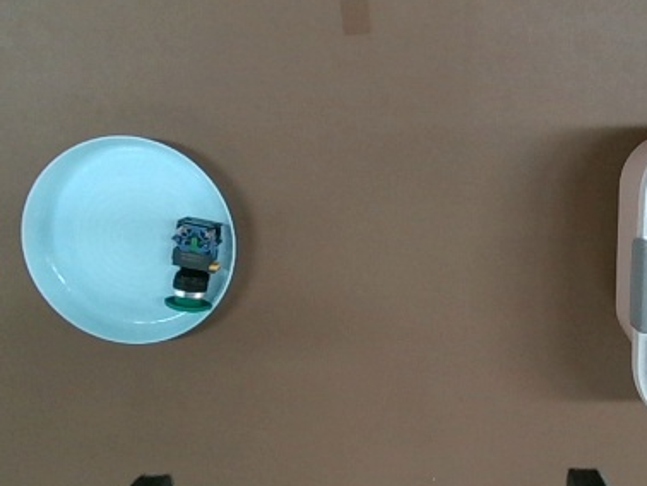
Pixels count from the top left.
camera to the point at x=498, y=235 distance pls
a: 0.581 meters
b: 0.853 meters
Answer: a
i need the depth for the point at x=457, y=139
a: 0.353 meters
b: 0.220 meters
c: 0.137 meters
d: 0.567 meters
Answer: d
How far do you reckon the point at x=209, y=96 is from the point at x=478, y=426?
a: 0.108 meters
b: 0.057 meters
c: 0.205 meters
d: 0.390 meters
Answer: d
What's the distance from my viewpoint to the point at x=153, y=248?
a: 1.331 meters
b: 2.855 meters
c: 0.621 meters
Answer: c
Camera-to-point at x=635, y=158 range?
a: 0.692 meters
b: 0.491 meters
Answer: b
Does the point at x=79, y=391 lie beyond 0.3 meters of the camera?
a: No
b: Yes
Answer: b
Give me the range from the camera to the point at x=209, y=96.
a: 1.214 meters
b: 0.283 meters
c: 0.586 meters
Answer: c
